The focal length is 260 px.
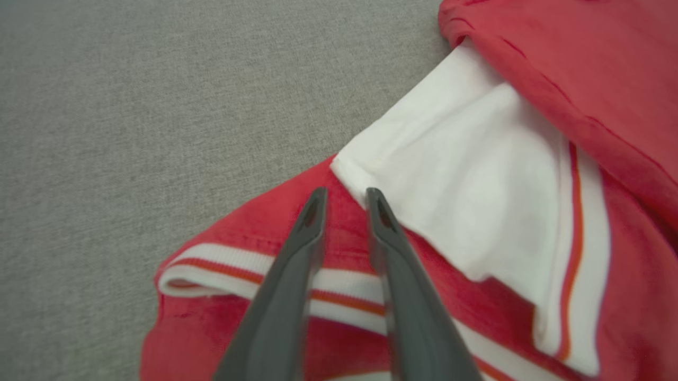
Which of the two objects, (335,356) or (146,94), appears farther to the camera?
(146,94)

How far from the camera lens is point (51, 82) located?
0.454 feet

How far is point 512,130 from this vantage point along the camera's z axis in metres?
0.12

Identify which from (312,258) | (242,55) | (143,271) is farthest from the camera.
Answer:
(242,55)

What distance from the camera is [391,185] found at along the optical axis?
0.10m

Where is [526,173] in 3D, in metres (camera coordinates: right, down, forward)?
(0.078, -0.004, 0.106)

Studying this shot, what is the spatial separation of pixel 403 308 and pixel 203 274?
6.7 centimetres

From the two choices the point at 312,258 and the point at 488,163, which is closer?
the point at 312,258

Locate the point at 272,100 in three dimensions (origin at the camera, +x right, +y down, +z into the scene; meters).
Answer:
(-0.034, -0.043, 0.133)

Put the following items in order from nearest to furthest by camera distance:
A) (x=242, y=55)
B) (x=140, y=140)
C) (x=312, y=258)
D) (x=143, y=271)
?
(x=312, y=258), (x=143, y=271), (x=140, y=140), (x=242, y=55)

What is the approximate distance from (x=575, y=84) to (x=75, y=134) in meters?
0.24

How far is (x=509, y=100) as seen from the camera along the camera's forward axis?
11.7 cm

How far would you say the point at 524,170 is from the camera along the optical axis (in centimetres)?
10.7

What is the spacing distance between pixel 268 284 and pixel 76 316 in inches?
3.34

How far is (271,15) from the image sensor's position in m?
0.17

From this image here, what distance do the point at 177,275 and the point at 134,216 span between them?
0.125 feet

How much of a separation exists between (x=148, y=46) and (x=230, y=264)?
0.494 feet

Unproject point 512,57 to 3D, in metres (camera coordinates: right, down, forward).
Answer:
(0.082, -0.059, 0.120)

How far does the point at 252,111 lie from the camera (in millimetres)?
130

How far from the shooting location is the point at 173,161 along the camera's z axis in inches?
4.56

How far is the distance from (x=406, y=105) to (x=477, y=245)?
2.79 inches

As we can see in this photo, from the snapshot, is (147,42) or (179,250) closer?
(179,250)

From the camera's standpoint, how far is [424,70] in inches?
5.77
